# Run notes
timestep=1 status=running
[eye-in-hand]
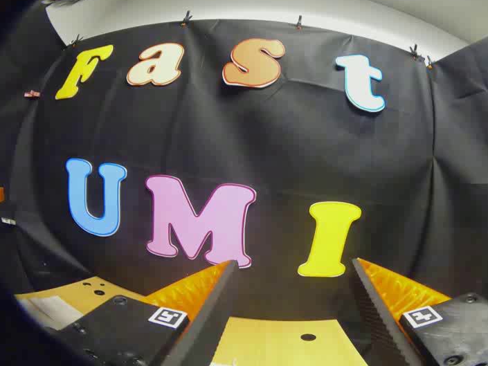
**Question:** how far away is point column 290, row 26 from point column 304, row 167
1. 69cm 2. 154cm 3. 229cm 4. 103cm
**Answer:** 1

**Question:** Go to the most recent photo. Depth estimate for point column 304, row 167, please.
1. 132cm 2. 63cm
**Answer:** 2

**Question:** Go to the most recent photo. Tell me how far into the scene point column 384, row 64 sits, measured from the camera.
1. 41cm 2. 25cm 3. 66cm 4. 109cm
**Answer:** 3

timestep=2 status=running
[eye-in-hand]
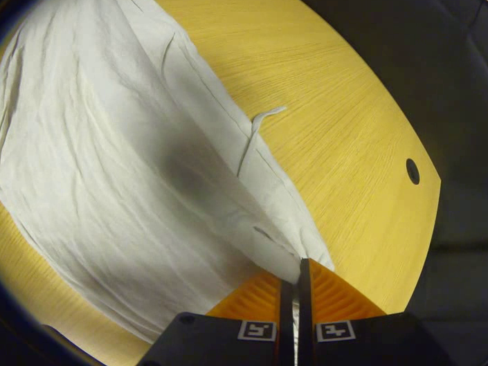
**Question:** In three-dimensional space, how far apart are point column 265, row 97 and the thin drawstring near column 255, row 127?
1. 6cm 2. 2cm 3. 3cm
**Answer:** 1

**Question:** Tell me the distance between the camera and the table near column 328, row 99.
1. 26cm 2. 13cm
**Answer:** 1

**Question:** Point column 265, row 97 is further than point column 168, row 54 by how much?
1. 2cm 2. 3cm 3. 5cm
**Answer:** 3

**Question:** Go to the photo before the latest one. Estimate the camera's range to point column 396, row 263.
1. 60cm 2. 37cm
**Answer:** 1

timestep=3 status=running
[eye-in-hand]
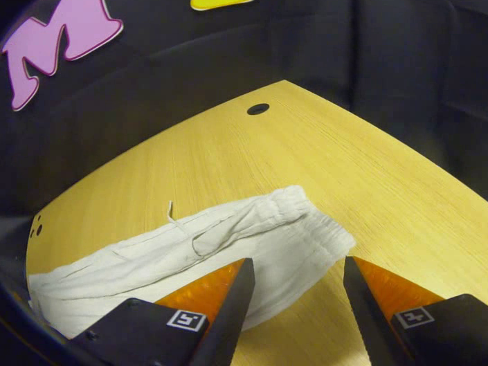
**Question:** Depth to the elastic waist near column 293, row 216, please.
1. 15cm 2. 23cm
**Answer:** 2

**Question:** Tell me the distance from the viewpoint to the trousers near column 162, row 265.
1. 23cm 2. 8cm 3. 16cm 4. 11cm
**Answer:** 1

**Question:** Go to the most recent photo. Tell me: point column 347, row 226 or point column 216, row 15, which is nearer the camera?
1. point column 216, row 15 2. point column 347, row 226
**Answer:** 2

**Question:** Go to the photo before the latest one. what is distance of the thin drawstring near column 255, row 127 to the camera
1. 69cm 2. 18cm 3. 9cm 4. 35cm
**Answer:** 2

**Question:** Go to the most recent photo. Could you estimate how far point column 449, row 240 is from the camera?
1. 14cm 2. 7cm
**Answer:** 1

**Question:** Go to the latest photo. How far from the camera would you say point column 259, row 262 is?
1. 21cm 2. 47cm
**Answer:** 1

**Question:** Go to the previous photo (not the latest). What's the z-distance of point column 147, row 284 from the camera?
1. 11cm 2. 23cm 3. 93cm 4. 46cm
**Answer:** 1

